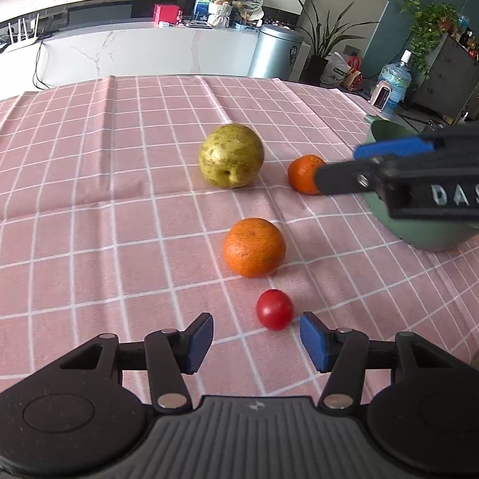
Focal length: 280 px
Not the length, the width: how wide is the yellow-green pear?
6.1 cm
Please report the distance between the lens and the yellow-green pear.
23.8 cm
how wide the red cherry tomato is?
2.8 cm
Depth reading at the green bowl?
26.6 cm
